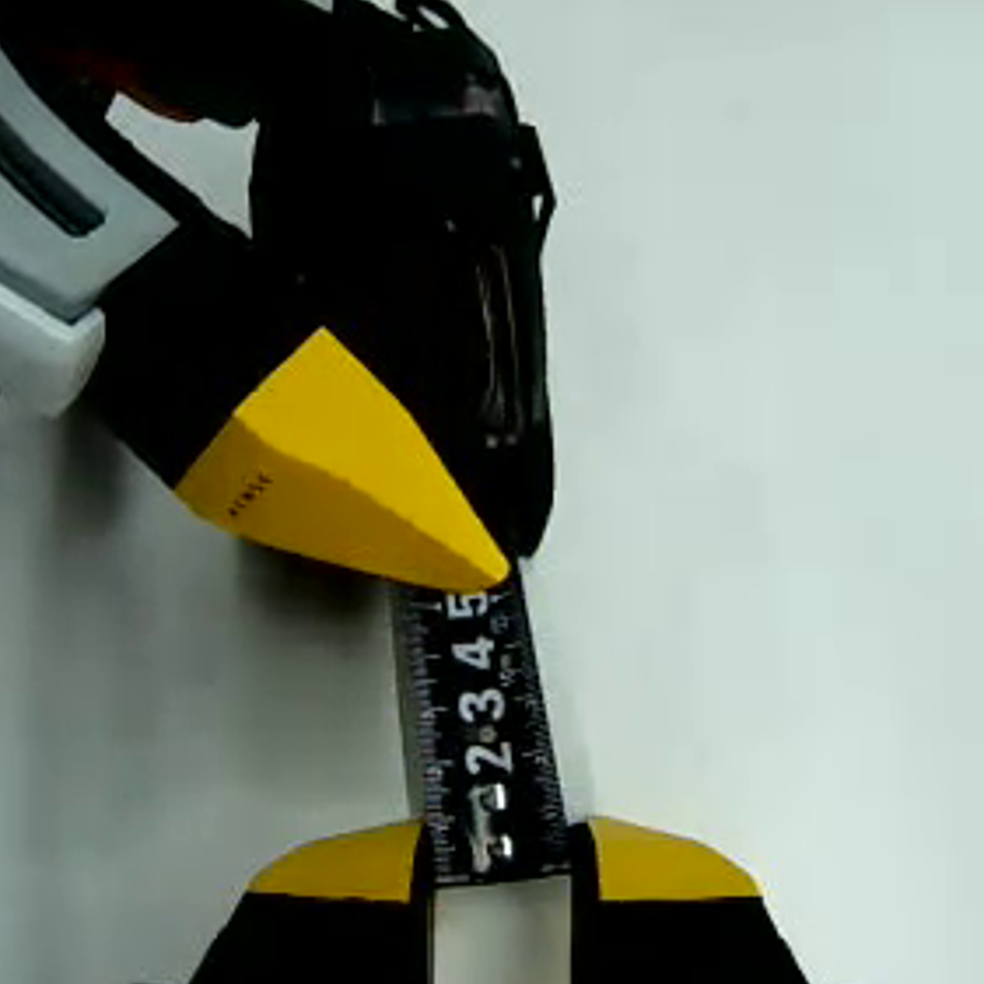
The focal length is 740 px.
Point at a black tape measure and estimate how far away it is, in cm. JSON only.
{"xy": [477, 723], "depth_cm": 11.5}
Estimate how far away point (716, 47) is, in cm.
25.1
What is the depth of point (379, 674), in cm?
14.4
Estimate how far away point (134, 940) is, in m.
0.115
